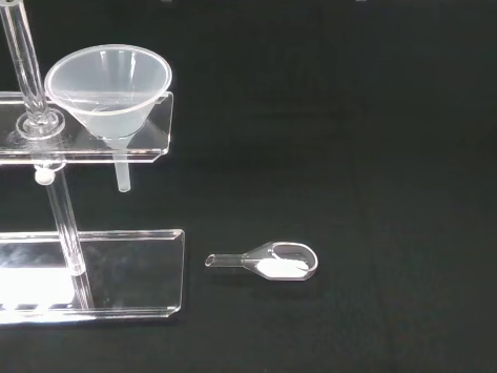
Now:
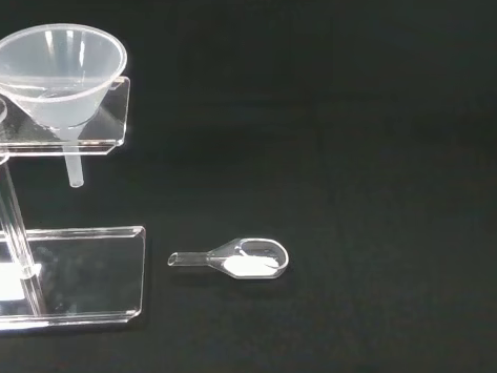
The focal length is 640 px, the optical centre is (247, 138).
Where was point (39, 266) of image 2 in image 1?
[88, 264]
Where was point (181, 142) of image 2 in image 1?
[218, 151]
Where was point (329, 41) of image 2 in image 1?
[360, 55]
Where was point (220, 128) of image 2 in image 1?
[254, 138]
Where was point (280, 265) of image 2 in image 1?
[309, 268]
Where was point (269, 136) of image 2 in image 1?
[301, 146]
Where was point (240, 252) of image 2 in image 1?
[272, 255]
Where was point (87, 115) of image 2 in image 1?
[136, 126]
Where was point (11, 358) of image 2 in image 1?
[63, 347]
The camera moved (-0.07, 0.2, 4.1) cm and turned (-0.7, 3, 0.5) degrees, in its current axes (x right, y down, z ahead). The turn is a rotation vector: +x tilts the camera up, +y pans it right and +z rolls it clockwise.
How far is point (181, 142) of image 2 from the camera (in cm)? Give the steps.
In image 1: (218, 151)
Lens distortion: small
Corrected for the turn = (218, 151) rotated by (0.7, -3, -0.5) degrees = (184, 144)
Parallax in x = 184 - 181 = 3 px, too small to triangulate
Depth by eye: about 70.2 cm
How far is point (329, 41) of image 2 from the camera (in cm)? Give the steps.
In image 1: (360, 55)
Lens distortion: small
Corrected for the turn = (360, 55) rotated by (0.7, -3, -0.5) degrees = (325, 47)
Parallax in y = 47 - 41 = 6 px, too small to triangulate
Depth by eye: about 87.5 cm
